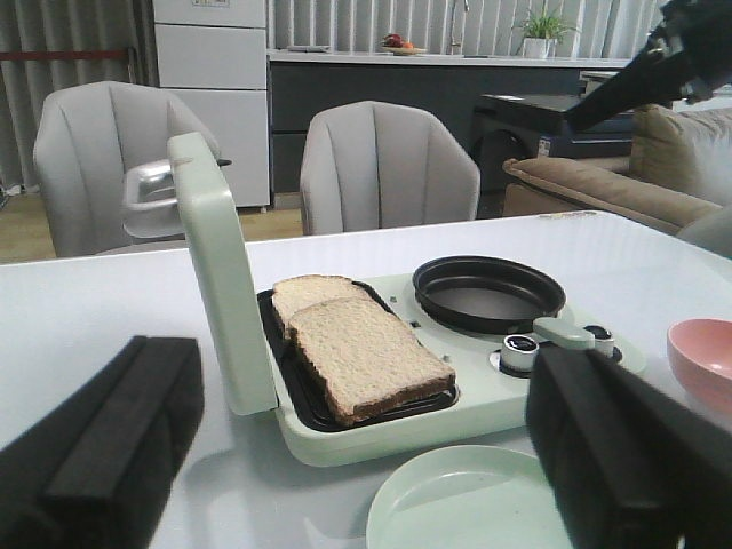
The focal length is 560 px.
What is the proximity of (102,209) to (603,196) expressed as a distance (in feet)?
4.764

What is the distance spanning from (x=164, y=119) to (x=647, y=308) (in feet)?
4.515

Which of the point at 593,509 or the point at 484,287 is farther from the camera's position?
the point at 484,287

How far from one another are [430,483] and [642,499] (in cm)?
39.7

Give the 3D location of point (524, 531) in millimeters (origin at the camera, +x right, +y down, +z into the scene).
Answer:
(113, 202, 405)

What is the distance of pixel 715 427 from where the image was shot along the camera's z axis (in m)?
0.074

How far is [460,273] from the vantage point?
68.7cm

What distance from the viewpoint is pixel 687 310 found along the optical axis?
0.763 meters

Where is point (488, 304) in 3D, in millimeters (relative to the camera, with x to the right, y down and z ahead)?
(137, 62, 630)

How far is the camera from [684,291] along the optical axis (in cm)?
82.2

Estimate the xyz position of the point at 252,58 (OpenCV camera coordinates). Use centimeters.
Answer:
(-62.1, -103.1, 305.1)

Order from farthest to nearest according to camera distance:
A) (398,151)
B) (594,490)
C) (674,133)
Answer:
1. (674,133)
2. (398,151)
3. (594,490)

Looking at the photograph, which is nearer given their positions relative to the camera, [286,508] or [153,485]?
[153,485]

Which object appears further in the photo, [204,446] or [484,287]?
[484,287]

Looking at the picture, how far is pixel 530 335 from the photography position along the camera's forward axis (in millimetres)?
557

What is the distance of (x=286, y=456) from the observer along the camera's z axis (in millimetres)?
467

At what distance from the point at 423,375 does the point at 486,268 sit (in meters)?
0.268

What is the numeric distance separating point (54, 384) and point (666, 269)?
0.855 meters

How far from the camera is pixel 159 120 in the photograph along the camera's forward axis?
162.8 cm

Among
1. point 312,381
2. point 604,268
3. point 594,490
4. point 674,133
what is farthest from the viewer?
point 674,133

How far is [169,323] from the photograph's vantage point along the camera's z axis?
672mm

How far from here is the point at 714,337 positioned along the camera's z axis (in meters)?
0.604

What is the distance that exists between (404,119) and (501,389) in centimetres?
111.3
